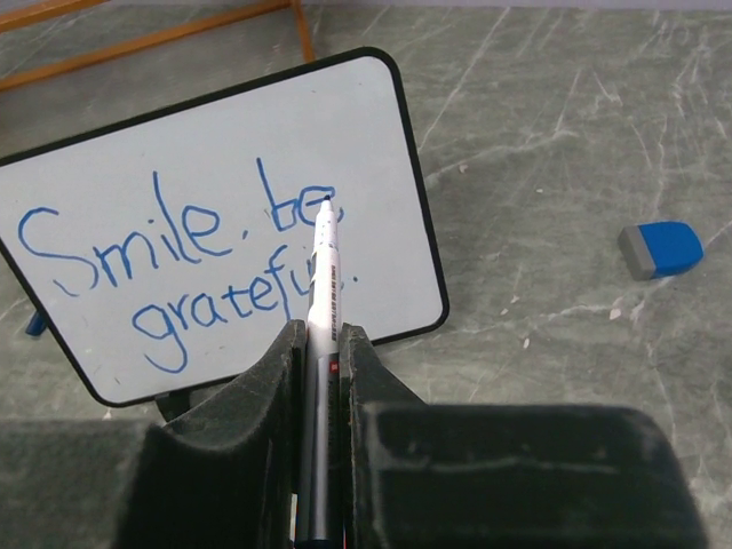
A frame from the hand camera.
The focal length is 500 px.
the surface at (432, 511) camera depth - 3.2 cm
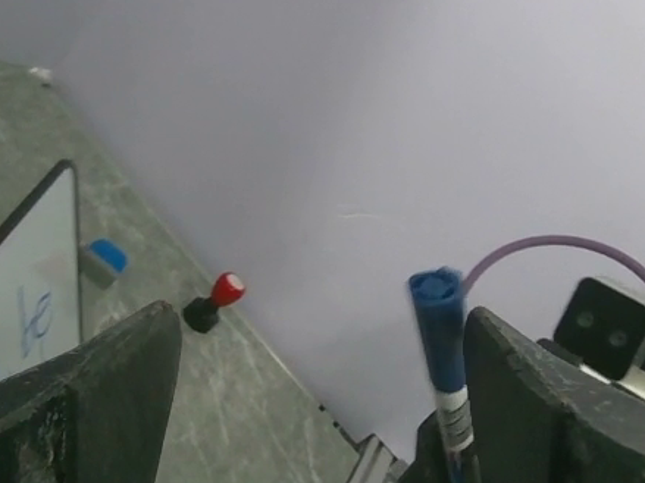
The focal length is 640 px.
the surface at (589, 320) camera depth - 30.6 cm
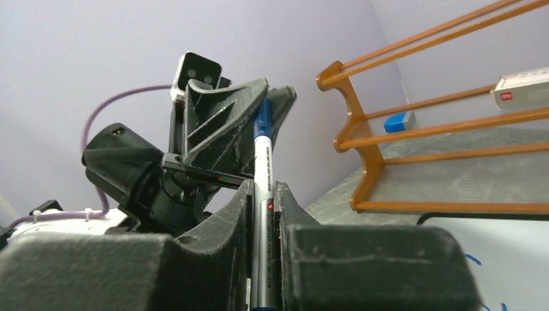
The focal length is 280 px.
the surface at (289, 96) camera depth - 18.2 cm
